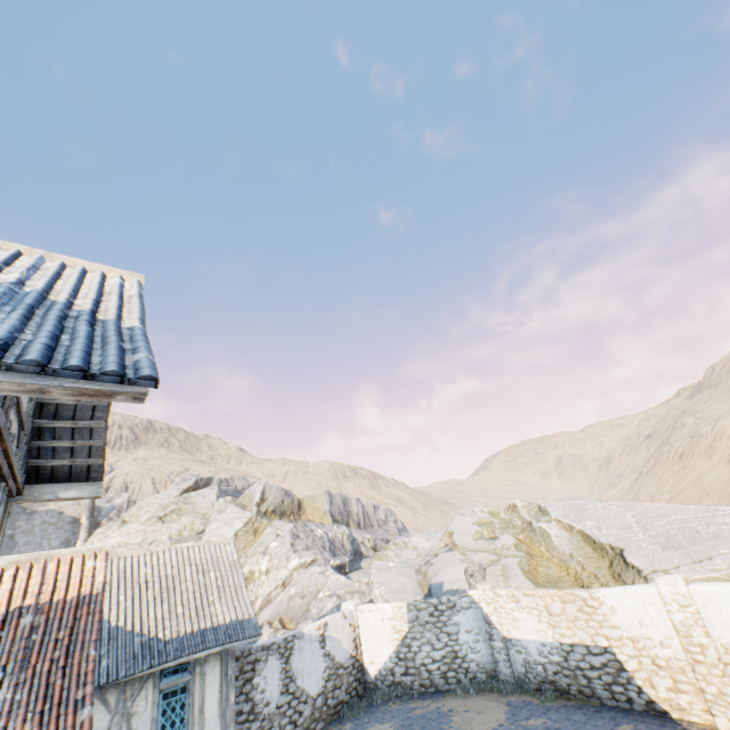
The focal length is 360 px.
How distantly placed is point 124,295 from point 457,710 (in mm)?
15699

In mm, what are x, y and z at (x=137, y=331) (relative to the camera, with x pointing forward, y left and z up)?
(4066, 2535, 375)

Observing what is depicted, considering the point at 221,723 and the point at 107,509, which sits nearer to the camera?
the point at 221,723

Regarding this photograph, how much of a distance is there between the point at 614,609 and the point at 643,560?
3.59 meters

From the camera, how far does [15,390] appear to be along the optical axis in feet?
9.02

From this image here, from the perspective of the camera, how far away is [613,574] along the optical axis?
14508 mm

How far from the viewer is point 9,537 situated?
34.3m

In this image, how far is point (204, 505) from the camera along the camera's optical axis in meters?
39.8

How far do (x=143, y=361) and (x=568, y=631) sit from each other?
15.1 meters

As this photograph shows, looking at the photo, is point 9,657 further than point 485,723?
No

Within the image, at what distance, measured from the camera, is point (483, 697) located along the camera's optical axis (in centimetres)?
1270

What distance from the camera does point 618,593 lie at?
11.1 metres

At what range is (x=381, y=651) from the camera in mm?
14883

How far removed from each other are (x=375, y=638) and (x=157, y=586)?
8.95m

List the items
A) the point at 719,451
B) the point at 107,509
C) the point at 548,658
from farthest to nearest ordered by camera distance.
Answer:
the point at 719,451
the point at 107,509
the point at 548,658

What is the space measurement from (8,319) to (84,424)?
3.52 metres

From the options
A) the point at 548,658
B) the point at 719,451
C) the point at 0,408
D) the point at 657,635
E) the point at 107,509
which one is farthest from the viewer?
the point at 719,451

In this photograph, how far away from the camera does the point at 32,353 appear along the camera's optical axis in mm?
2791

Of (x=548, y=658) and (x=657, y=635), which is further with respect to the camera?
(x=548, y=658)

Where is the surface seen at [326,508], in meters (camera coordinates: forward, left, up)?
(36.31, 3.80, -14.24)

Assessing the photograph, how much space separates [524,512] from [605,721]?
44.3ft

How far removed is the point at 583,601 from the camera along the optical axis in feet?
38.7

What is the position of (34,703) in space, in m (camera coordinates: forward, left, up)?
(5.82, 5.27, -5.40)
